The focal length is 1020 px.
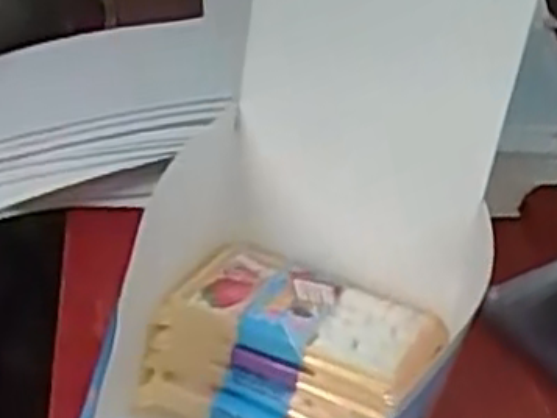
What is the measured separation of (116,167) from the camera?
0.69 m

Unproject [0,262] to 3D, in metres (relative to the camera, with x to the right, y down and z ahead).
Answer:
(-0.272, 0.053, 1.036)

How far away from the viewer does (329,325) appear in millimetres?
527

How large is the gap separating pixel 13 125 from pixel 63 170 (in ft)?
0.26

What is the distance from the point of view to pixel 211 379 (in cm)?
53.5

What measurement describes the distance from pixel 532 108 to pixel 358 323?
373 mm

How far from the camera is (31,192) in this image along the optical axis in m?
0.69

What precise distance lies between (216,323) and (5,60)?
42.6cm

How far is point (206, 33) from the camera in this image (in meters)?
0.85

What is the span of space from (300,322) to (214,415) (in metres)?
0.07

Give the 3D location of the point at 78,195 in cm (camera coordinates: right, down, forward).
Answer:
(-13.5, -0.9, 70.9)

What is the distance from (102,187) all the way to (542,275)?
0.999 feet

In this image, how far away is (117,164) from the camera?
686mm

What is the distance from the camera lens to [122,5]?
1046 millimetres

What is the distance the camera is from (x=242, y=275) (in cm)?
55.6

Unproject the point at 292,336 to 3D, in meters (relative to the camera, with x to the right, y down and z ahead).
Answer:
(0.007, 0.065, 0.517)

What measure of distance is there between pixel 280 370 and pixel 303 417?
1.12 inches

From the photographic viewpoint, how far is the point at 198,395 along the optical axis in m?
0.54
